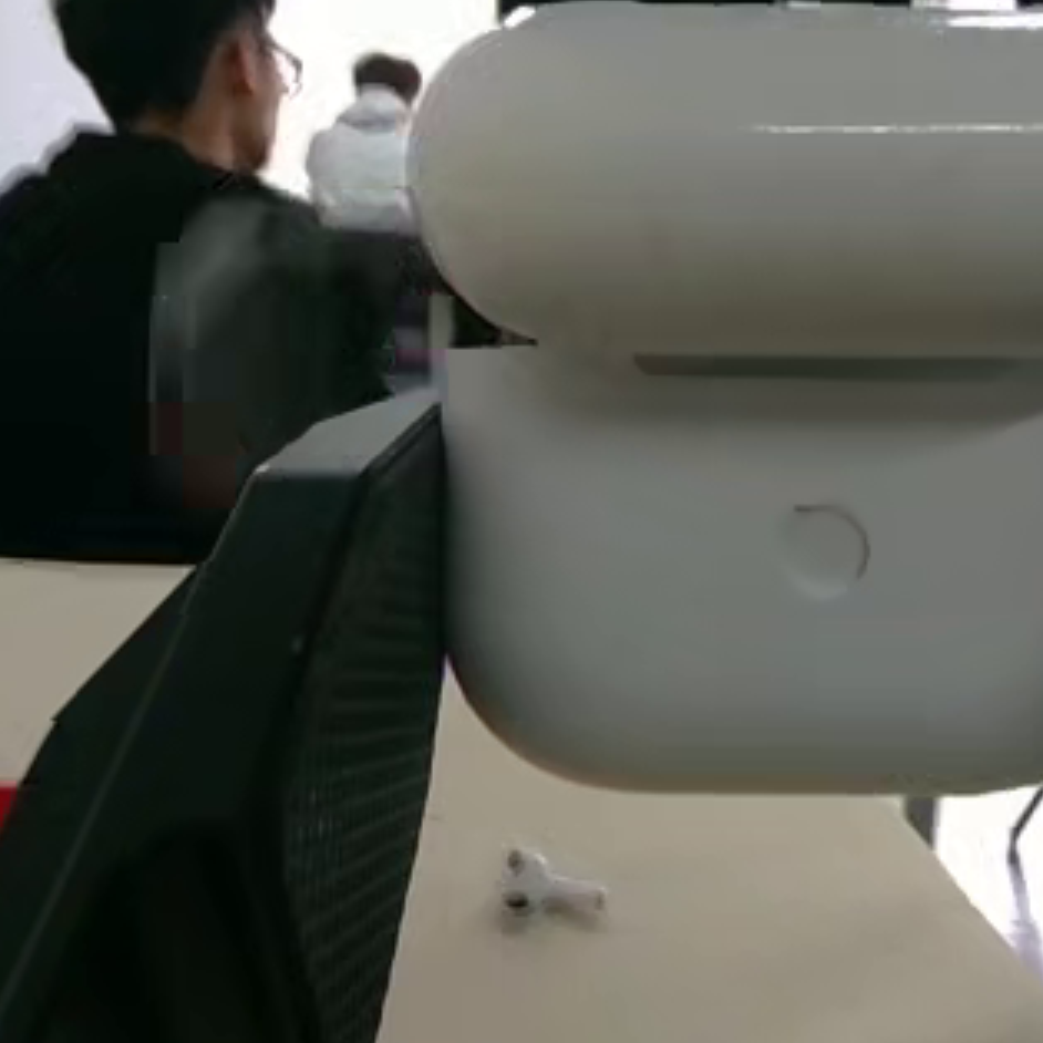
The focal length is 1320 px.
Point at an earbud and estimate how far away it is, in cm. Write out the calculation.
Position in the image: (533, 888)
Edges: (503, 883), (589, 883)
Size in pixels = 589 - 503 = 86 px
Actual size: about 2.5 cm
Distance from the camera = focal length * actual size / size in pixels = 1320 * 2.5 / 86 = 38.4 cm
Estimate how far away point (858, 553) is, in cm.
8.8
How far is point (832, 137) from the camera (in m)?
0.077
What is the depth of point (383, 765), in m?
0.077
